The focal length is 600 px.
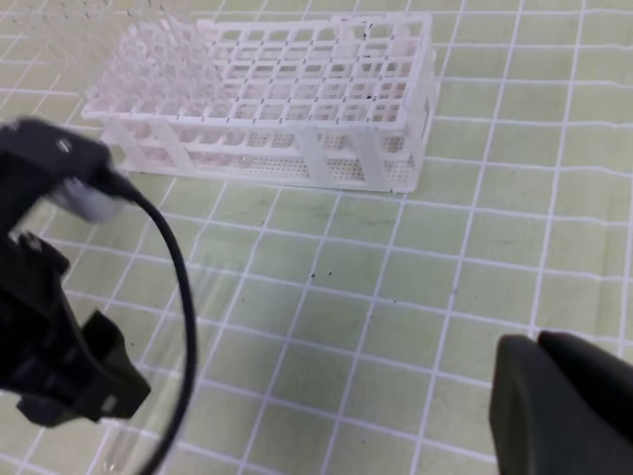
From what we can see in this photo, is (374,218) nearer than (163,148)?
Yes

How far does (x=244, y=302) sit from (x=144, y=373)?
0.080m

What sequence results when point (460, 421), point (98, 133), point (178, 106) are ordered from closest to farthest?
1. point (460, 421)
2. point (178, 106)
3. point (98, 133)

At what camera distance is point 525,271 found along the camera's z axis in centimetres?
37.0

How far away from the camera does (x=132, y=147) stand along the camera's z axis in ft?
1.567

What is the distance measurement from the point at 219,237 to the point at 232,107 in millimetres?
94

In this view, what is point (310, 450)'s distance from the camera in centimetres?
34.4

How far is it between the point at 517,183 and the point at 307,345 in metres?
0.178

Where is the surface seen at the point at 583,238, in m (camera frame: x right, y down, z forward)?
(0.170, -0.009, 0.372)

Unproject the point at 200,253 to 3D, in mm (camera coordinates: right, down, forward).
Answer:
(-77, 0, 440)

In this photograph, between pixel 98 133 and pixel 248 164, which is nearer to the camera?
pixel 248 164

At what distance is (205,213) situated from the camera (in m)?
0.460

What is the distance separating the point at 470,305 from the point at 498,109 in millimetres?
161

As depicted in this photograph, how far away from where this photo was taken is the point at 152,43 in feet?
1.561

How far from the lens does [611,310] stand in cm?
34.5

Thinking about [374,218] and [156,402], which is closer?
[156,402]

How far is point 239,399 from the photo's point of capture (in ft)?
1.219

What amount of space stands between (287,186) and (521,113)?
0.581 ft

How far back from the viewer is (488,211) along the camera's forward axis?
399 mm

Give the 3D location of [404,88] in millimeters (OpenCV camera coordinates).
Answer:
(63, -106, 386)

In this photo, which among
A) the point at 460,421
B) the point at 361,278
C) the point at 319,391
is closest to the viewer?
the point at 460,421

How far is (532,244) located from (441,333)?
0.082 m

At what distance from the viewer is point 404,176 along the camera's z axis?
0.411 meters
